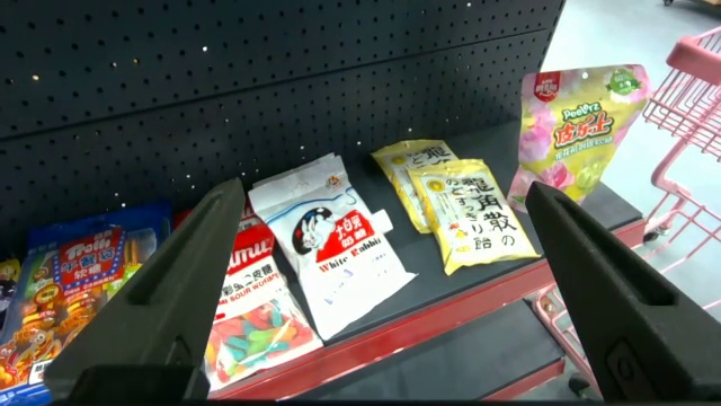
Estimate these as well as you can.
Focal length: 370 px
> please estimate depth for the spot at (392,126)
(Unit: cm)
61.9 centimetres.
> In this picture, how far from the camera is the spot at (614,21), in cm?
263.5 centimetres.
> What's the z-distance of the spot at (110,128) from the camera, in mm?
454 millimetres.
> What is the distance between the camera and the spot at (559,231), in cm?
11.0 centimetres.
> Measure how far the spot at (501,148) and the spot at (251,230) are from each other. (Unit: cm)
45.3 centimetres.
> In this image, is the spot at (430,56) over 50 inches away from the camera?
No.
